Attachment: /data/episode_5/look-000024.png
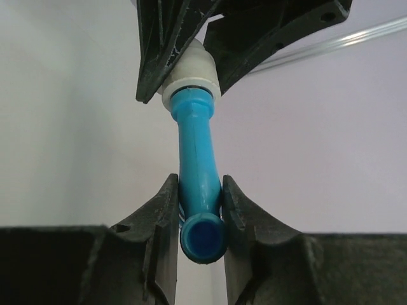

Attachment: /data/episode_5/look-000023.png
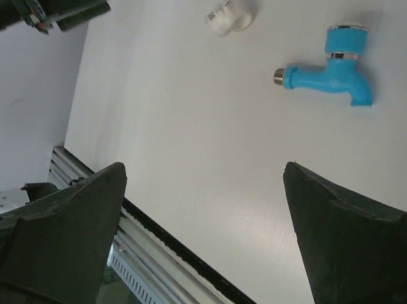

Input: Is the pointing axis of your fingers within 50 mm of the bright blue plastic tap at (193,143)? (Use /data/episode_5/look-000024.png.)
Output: Yes.
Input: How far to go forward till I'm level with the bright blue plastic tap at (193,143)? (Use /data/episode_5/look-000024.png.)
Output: 8 mm.
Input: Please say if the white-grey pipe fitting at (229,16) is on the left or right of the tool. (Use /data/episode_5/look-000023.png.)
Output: Right.
